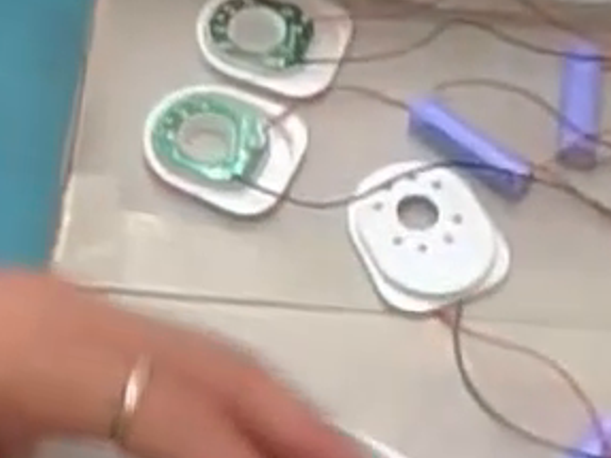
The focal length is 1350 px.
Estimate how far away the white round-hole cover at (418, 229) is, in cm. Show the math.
Opposite edges: (391, 164), (461, 303)
True size ≈ 5.4 cm
Apparent size = √((461 - 391)² + (303 - 164)²) = 156 px
Distance = focal length · true size / apparent size = 1350 · 5.4 / 156 = 46.7 cm
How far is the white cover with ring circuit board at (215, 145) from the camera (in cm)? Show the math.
Opposite edges: (146, 115), (296, 178)
True size ≈ 5.9 cm
Apparent size = √((296 - 146)² + (178 - 115)²) = 163 px
Distance = focal length · true size / apparent size = 1350 · 5.9 / 163 = 48.9 cm
